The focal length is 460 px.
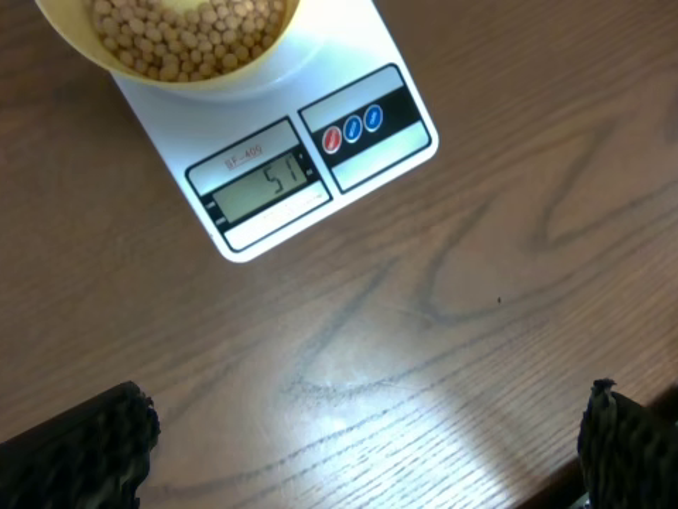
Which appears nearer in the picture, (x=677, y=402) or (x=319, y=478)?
(x=319, y=478)

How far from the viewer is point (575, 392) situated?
12.59 inches

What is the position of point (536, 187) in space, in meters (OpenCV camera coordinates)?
(0.139, -0.047, 0.313)

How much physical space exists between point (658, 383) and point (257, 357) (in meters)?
0.30

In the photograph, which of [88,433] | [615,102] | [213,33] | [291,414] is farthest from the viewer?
[615,102]

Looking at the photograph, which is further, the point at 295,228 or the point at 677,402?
the point at 677,402

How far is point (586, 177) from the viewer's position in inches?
12.51

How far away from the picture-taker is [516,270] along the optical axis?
312 millimetres

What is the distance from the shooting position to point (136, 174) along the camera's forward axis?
281mm

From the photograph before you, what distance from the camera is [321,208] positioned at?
28.0 cm

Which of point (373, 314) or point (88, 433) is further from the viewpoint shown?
point (373, 314)

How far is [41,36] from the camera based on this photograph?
27.4 centimetres

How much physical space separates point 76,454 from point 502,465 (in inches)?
12.09

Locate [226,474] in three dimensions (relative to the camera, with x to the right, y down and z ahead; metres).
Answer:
(-0.070, 0.138, 0.292)

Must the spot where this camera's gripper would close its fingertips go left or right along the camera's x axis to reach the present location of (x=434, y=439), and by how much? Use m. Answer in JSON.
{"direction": "right", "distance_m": 0.059}

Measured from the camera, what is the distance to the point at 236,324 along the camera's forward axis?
0.29 m

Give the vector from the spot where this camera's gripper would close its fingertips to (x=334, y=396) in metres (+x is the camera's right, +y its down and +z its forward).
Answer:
(-0.009, 0.058, 0.204)

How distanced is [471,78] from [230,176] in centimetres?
17.3

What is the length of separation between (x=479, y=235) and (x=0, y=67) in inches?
11.97

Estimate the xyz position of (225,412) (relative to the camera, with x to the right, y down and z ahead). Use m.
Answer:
(-0.070, 0.098, 0.291)

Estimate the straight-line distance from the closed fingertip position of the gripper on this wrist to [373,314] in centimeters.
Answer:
20.7

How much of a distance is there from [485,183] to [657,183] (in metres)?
0.14

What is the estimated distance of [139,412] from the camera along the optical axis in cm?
9.8

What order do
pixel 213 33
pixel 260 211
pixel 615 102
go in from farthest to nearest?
pixel 615 102
pixel 260 211
pixel 213 33

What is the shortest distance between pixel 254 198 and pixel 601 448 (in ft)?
0.73

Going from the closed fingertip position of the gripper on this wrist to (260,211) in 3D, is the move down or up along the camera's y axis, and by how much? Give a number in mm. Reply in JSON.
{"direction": "up", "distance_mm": 59}

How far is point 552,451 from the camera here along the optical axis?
1.045 feet
